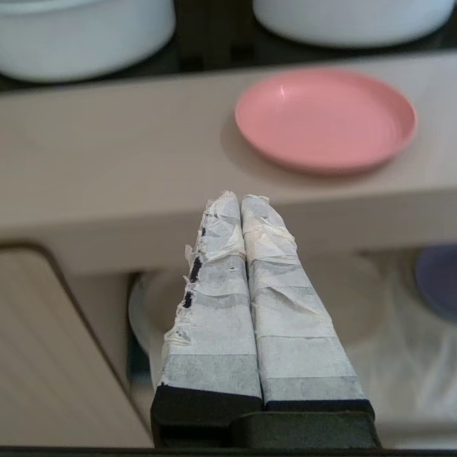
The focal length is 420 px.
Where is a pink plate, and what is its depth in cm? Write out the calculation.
Pixel: (324, 118)
Endpoints: (237, 121), (417, 121)
Size in the image = 417 - 237 = 180 px
True size: about 19.5 cm
Distance = focal length * true size / size in the image = 420 * 19.5 / 180 = 45.5 cm
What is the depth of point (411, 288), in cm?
80.6
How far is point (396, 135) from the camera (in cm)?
46.0
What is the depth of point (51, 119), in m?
0.553
